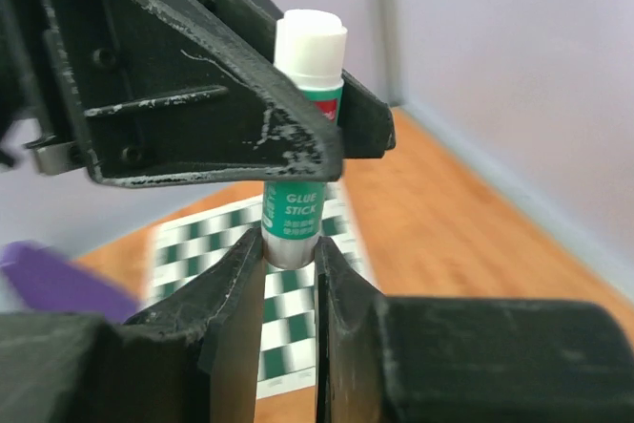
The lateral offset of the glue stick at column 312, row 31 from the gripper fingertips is 0.007 metres right.
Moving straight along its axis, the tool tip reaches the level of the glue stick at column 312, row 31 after 0.008 metres.
